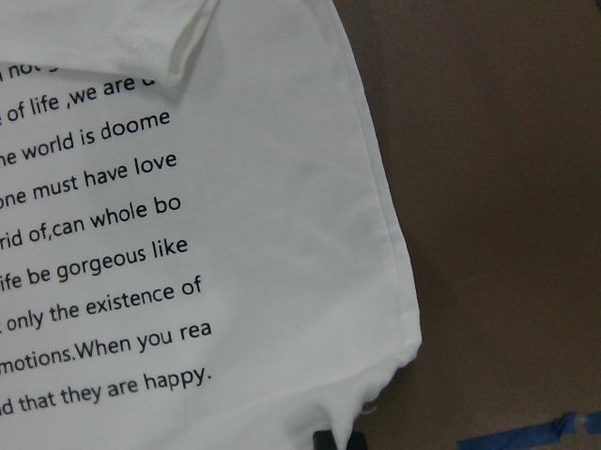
[request] depth of the spot at pixel (457,387)
In cm, please.
[reply] 20.9 cm.
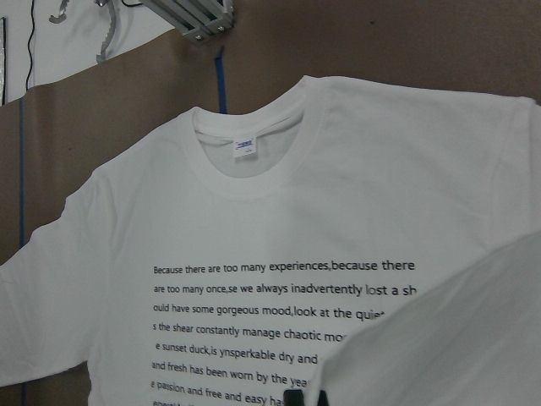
[request] depth of the spot at pixel (274,89)
In cm, please.
[reply] 43.9 cm.
